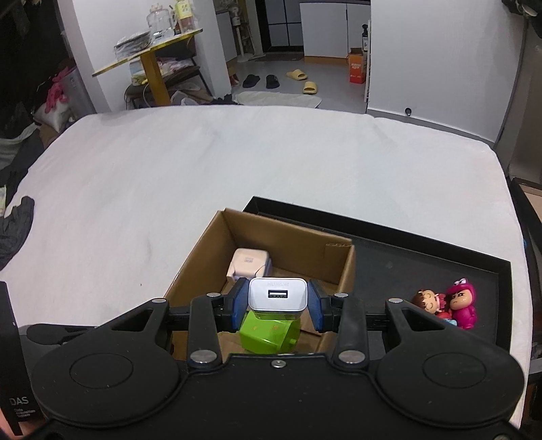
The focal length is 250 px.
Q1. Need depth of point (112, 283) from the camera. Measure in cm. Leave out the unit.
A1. 35.1

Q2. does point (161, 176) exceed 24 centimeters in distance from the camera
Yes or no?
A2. yes

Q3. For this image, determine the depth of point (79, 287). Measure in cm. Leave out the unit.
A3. 35.1

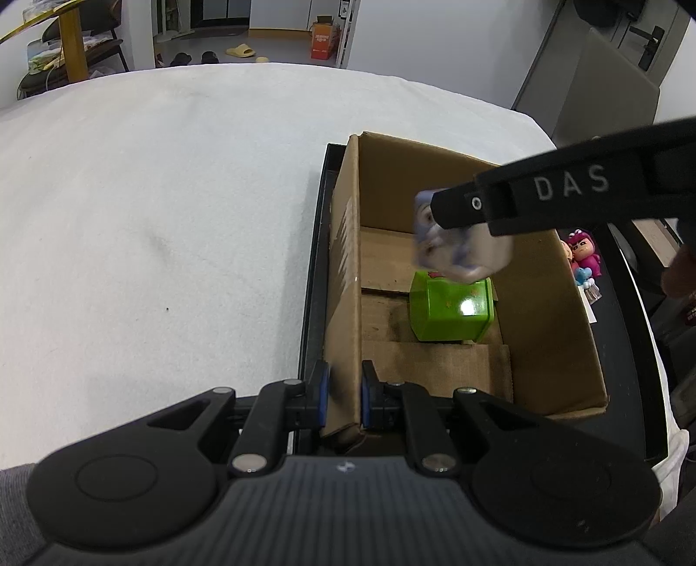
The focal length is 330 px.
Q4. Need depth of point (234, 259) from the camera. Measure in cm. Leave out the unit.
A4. 26.2

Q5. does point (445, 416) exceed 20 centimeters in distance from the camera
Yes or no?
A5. no

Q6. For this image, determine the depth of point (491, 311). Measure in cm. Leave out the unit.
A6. 21.4

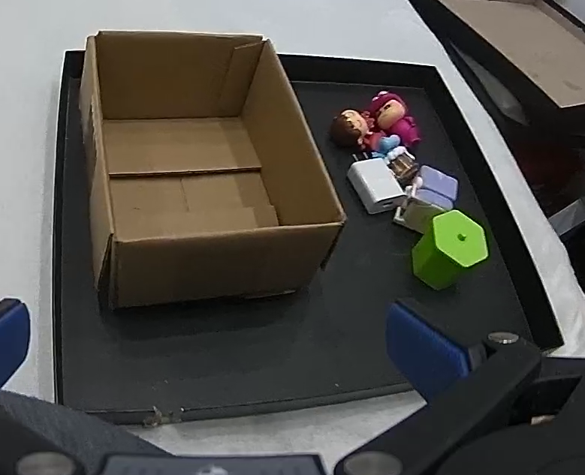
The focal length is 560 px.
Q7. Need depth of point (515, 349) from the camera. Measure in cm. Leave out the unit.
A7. 9.4

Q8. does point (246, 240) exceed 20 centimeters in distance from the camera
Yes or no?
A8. yes

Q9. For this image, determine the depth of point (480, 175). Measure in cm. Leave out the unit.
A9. 56.9

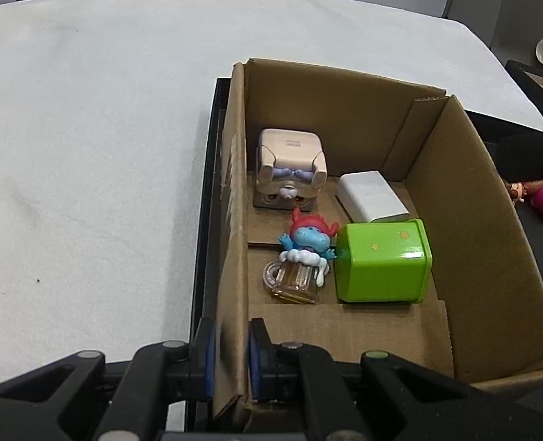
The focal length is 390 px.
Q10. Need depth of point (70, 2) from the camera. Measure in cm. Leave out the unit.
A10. 52.6

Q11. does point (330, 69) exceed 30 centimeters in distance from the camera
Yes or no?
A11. no

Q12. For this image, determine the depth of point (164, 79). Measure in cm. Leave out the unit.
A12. 38.8

